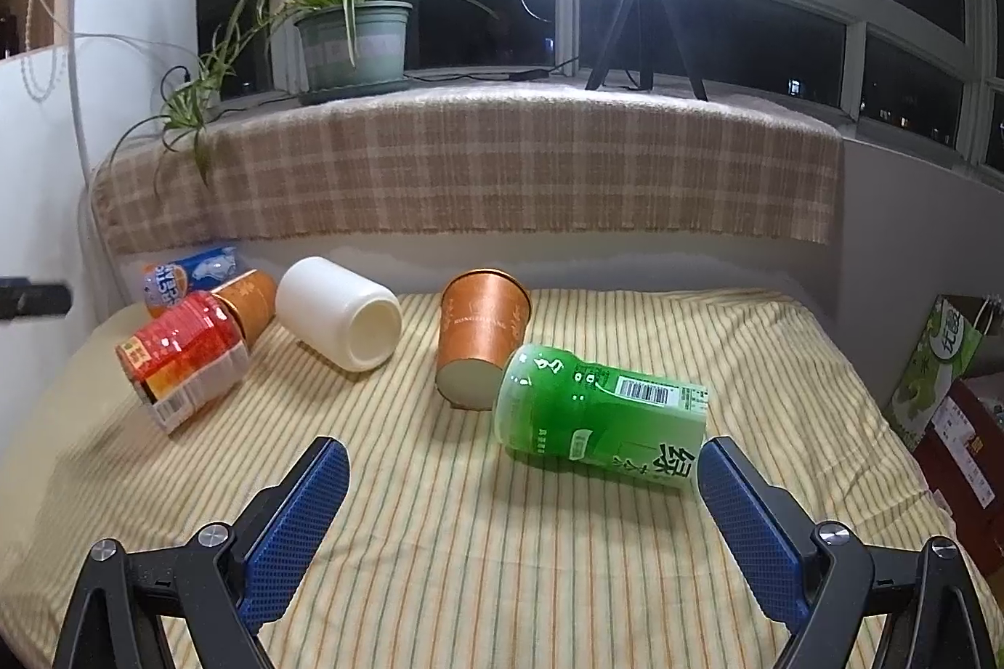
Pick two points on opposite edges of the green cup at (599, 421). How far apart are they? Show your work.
Real size ≈ 5.8 cm
Opposite edges: (588, 466), (614, 367)
Size in the image = √((614 - 588)² + (466 - 367)²) = 102 px
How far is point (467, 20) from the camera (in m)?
0.95
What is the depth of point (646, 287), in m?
0.46
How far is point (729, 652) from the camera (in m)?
0.15
